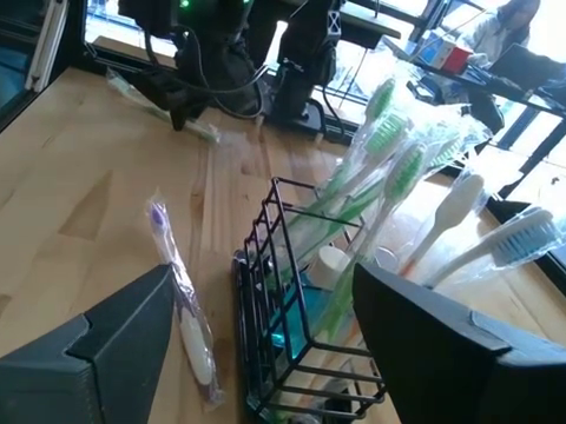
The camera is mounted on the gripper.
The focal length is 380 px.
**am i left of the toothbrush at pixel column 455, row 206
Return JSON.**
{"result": true}

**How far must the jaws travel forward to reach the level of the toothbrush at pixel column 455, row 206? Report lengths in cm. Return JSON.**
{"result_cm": 8.8}

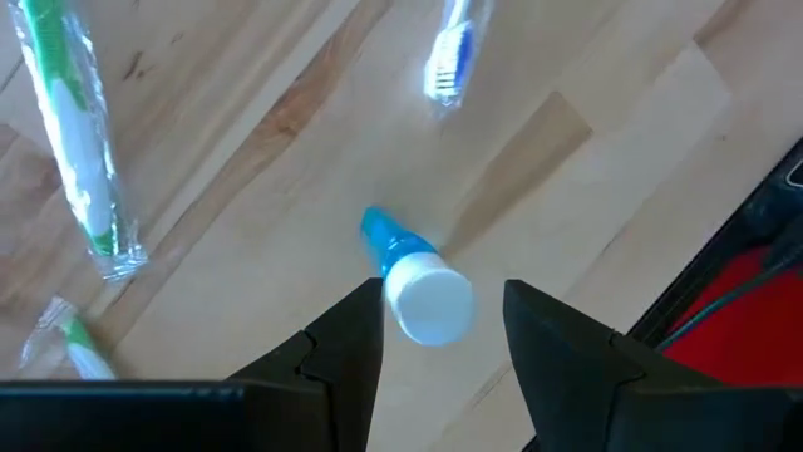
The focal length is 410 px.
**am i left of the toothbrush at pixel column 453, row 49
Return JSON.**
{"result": true}

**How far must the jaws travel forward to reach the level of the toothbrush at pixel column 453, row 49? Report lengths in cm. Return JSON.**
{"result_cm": 12.0}

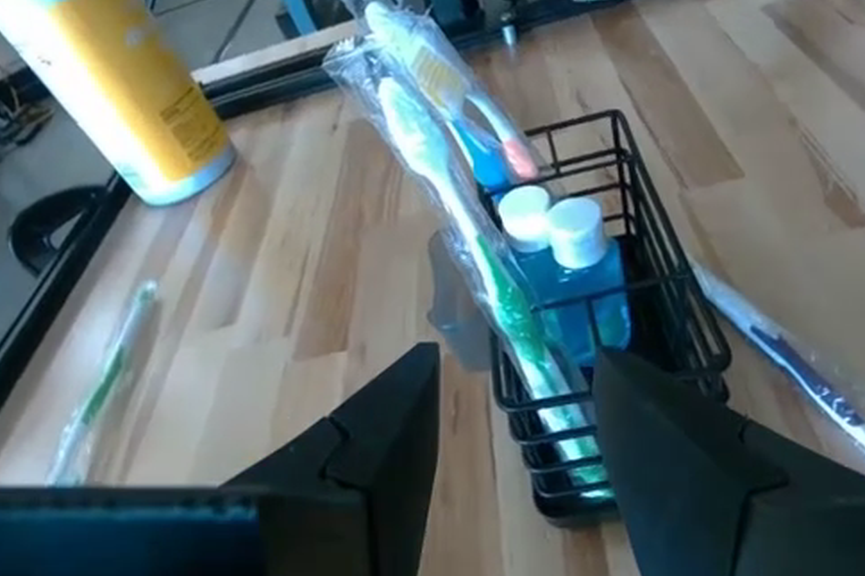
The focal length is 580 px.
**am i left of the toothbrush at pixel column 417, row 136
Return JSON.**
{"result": false}

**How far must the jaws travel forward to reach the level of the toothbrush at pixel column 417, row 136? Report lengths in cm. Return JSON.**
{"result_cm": 8.9}

